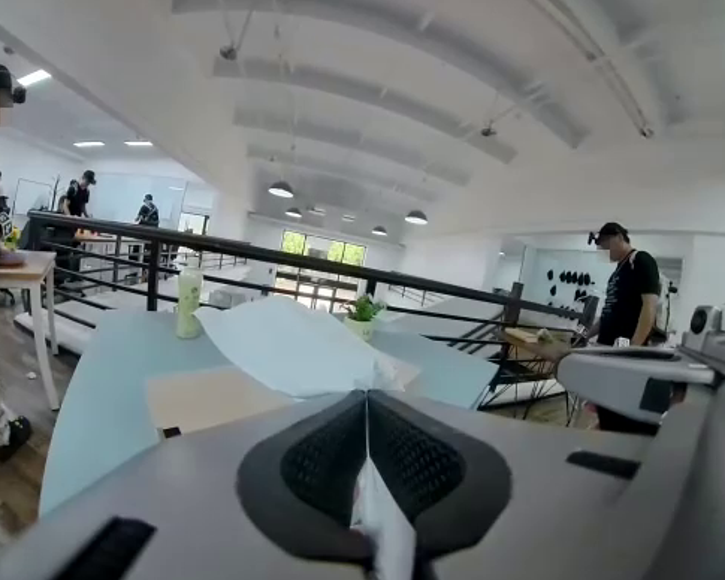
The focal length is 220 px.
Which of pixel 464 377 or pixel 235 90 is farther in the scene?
pixel 235 90

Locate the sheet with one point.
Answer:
[281,344]

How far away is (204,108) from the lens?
110.50 inches

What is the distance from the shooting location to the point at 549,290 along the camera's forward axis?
467.7 cm

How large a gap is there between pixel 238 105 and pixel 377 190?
4.21 meters

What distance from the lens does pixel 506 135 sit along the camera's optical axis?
3.03m

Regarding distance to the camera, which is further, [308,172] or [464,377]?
[308,172]

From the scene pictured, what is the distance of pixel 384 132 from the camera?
3.98 metres

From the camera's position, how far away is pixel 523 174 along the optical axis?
374.1 centimetres

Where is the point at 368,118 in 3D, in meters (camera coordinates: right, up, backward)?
(0.103, 3.205, -3.636)

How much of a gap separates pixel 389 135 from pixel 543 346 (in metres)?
4.51

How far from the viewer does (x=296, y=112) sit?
3689 millimetres

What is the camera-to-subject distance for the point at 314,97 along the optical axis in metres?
3.20

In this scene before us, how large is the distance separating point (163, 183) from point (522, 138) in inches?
298.83

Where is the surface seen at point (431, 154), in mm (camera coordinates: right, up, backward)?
(1501, 2970, -4409)

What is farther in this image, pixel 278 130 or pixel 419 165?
pixel 419 165

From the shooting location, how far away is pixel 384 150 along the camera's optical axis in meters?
4.53

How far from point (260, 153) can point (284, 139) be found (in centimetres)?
105.2
